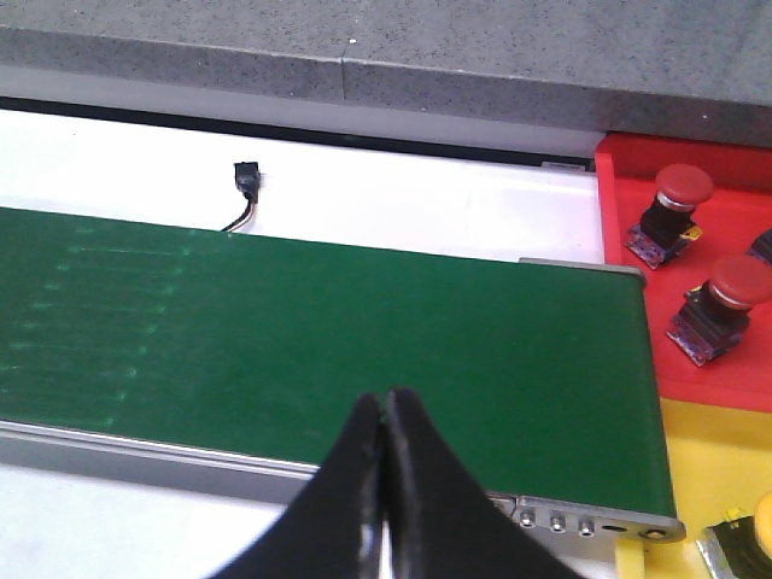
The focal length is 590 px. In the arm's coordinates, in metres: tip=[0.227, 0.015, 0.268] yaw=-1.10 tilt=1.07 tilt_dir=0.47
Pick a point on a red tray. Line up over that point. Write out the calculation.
Red tray: pixel (736, 380)
Where the gripper would land: below the image
Offset right in the image ~ 0.225 m
Offset up in the image ~ 0.154 m
Image right, in the arm's axes = (cos(yaw), sin(yaw)) = (cos(-1.10), sin(-1.10)) = (0.454, -0.891)
Image up, in the arm's axes = (-sin(yaw), cos(yaw)) = (0.891, 0.454)
Move = offset right * image right + offset up * image up = 0.225 * (0.454, -0.891) + 0.154 * (0.891, 0.454) = (0.239, -0.131) m
Goal = tip + move = (0.227, 0.015) + (0.239, -0.131) = (0.466, -0.116) m
Distance to move = sqrt(0.239**2 + (-0.131)**2) = 0.273 m
Lined up to begin with (within 0.02 m)? 0.273 >= 0.02, so no
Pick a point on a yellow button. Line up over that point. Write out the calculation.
Yellow button: pixel (762, 519)
Where the gripper would land: below the image
Offset right in the image ~ 0.167 m
Offset up in the image ~ 0.042 m
Image right, in the arm's axes = (cos(yaw), sin(yaw)) = (cos(-1.10), sin(-1.10)) = (0.454, -0.891)
Image up, in the arm's axes = (-sin(yaw), cos(yaw)) = (0.891, 0.454)
Move = offset right * image right + offset up * image up = 0.167 * (0.454, -0.891) + 0.042 * (0.891, 0.454) = (0.113, -0.130) m
Goal = tip + move = (0.227, 0.015) + (0.113, -0.130) = (0.340, -0.115) m
Distance to move = sqrt(0.113**2 + (-0.130)**2) = 0.172 m
Lined up to begin with (within 0.02 m)? 0.172 >= 0.02, so no
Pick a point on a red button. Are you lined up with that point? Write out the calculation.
Red button: pixel (684, 183)
Where the gripper would land: below the image
Offset right in the image ~ 0.200 m
Offset up in the image ~ 0.262 m
Image right, in the arm's axes = (cos(yaw), sin(yaw)) = (cos(-1.10), sin(-1.10)) = (0.454, -0.891)
Image up, in the arm's axes = (-sin(yaw), cos(yaw)) = (0.891, 0.454)
Move = offset right * image right + offset up * image up = 0.200 * (0.454, -0.891) + 0.262 * (0.891, 0.454) = (0.324, -0.059) m
Goal = tip + move = (0.227, 0.015) + (0.324, -0.059) = (0.551, -0.044) m
Distance to move = sqrt(0.324**2 + (-0.059)**2) = 0.329 m
Lined up (within 0.02 m)? 0.329 >= 0.02, so no
